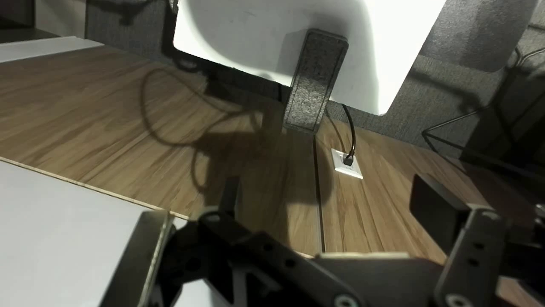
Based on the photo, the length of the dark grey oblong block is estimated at 12.9 cm.
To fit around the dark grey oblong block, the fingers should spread 5.1 cm.
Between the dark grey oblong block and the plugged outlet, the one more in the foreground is the dark grey oblong block.
